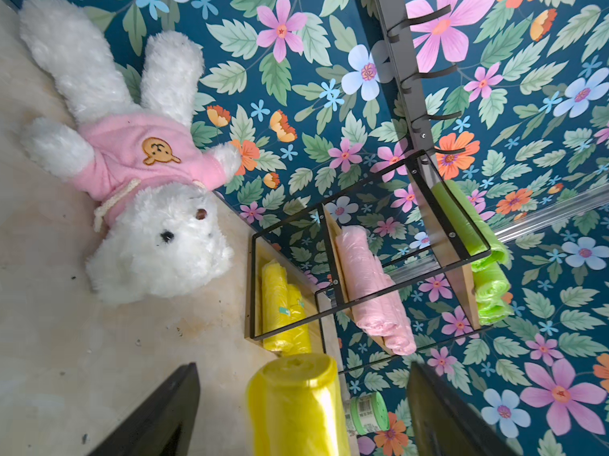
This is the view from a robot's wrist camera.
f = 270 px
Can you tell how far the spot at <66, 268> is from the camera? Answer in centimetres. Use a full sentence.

The spot at <66, 268> sits 25.6 cm from the camera.

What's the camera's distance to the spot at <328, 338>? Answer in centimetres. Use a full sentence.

From the lens, the spot at <328, 338> is about 75.6 cm away.

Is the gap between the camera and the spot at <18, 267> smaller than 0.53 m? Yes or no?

Yes

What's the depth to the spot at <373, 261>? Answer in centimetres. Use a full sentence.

Relative to the camera, the spot at <373, 261> sits at a depth of 45.7 cm.

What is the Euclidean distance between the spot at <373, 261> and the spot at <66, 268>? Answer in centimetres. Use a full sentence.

The spot at <373, 261> and the spot at <66, 268> sit about 39.4 cm from each other.

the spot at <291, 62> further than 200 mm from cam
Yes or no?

Yes

